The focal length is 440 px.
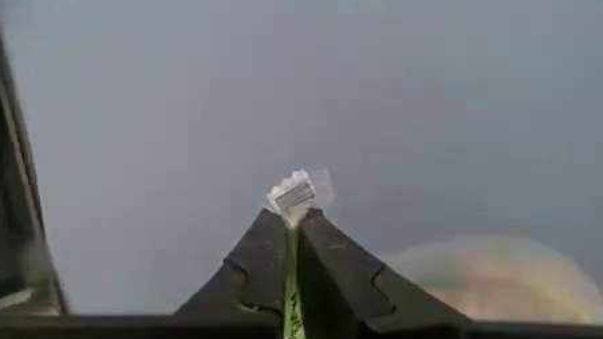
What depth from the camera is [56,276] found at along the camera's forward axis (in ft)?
0.91

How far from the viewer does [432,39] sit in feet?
0.71

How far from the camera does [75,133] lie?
27.9 centimetres

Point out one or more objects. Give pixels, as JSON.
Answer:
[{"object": "slim green-wrapped candy", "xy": [291, 193]}]

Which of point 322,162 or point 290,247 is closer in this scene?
point 290,247

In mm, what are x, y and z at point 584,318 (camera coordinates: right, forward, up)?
(117, 196, -62)

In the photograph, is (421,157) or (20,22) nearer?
(421,157)

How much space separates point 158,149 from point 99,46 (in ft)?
0.28

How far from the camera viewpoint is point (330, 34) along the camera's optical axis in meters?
0.23

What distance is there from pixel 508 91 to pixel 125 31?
0.23m

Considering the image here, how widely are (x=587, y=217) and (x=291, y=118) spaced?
0.460 ft

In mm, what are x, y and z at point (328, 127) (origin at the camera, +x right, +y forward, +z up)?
(14, 229, 22)

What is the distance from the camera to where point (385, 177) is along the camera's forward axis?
221mm

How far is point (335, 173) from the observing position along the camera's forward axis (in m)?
0.23

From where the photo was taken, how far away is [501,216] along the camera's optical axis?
0.20 meters

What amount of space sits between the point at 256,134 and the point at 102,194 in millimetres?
115

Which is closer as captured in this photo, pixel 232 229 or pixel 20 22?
pixel 232 229

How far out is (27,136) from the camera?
0.29m
